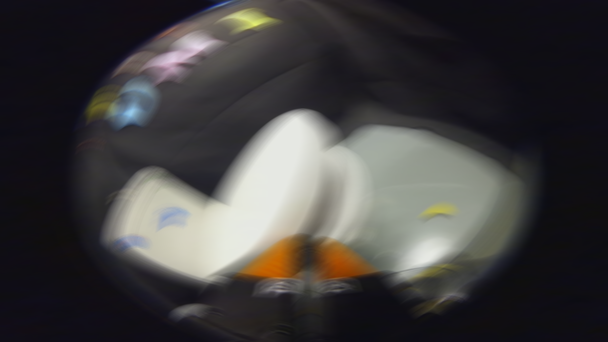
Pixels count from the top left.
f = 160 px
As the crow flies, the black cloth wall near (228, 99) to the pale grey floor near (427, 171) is 93 centimetres.
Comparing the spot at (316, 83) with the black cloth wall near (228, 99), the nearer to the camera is the black cloth wall near (228, 99).
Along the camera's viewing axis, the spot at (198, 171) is 73 centimetres out.
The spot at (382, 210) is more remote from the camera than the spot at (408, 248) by 14 centimetres.
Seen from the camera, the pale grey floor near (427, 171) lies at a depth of 46 centimetres.
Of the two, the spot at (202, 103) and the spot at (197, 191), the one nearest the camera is the spot at (202, 103).
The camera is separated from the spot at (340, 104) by 82 centimetres.
